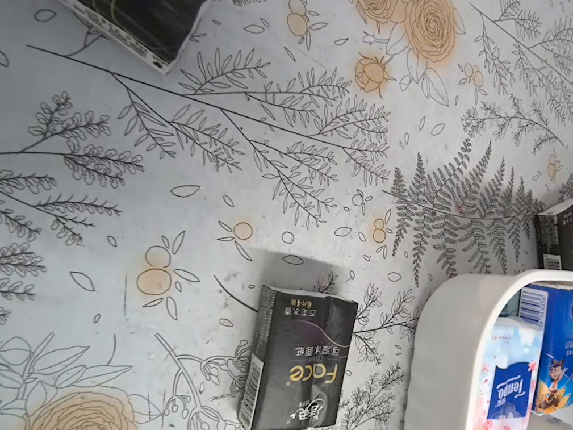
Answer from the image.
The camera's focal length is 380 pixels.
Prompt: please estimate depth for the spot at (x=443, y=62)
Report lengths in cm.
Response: 23.7 cm.

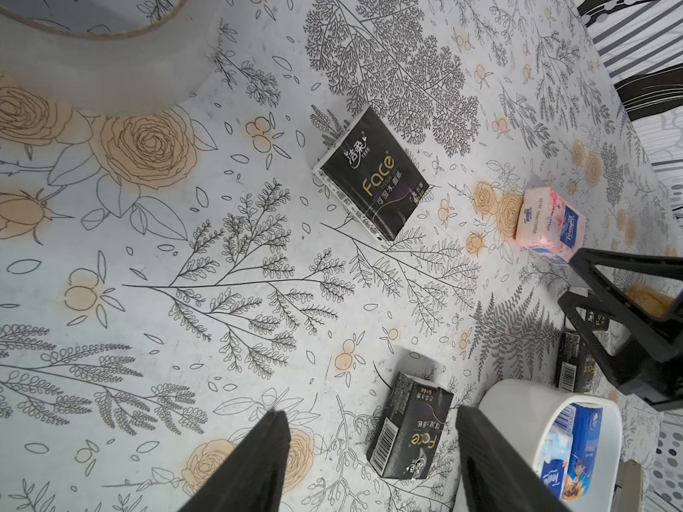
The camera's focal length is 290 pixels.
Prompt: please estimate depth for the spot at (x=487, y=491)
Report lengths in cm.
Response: 7.0 cm.

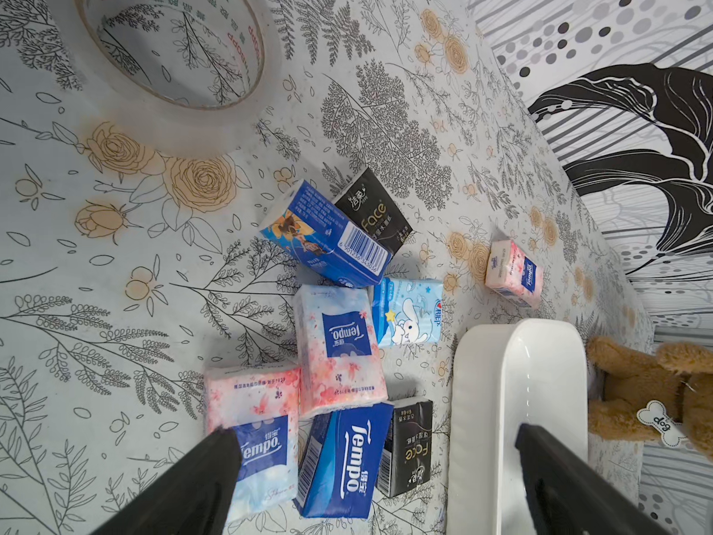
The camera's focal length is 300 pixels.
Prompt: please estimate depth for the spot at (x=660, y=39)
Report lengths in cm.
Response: 30.9 cm.

